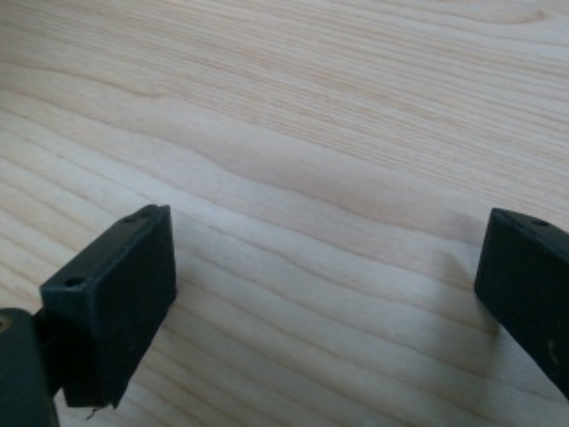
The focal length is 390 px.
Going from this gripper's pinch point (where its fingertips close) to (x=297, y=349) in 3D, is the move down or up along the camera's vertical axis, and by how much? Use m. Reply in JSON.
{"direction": "down", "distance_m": 0.027}

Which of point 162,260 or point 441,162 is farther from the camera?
point 441,162

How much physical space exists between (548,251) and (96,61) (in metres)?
0.153

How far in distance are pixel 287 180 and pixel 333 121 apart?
28mm

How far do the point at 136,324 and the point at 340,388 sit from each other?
0.164ft

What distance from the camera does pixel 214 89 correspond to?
0.137 metres

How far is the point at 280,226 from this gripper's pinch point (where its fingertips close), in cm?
1.1

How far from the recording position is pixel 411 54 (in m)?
0.143

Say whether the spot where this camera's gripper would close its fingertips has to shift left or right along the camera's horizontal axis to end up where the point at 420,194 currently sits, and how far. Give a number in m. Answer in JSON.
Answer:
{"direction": "right", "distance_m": 0.031}

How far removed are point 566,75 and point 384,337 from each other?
0.117 meters

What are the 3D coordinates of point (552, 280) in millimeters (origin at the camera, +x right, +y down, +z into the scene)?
(48, 12, 68)

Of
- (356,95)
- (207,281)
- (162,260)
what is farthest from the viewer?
(356,95)

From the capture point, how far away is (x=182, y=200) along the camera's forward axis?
4.58 inches

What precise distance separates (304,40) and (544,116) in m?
0.089

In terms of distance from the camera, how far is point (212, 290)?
4.07 inches

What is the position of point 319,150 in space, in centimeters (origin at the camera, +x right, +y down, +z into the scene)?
(1.1, -2.0, 12.4)

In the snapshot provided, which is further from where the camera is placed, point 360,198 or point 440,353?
point 360,198

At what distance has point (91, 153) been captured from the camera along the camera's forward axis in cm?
12.5

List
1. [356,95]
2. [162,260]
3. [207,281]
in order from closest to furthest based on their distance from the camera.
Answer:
[162,260], [207,281], [356,95]

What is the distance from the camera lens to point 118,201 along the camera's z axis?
0.117m

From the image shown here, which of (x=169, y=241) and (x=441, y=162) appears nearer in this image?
(x=169, y=241)

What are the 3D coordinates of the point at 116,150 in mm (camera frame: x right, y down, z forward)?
(-54, -20, 125)

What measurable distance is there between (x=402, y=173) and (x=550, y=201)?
0.044 m

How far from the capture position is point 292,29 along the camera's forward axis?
0.493ft

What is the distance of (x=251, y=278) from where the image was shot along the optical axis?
0.105 m

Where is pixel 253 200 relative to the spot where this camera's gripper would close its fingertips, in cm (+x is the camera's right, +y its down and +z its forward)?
(-1.9, -1.0, 0.4)

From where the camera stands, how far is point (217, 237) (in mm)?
111
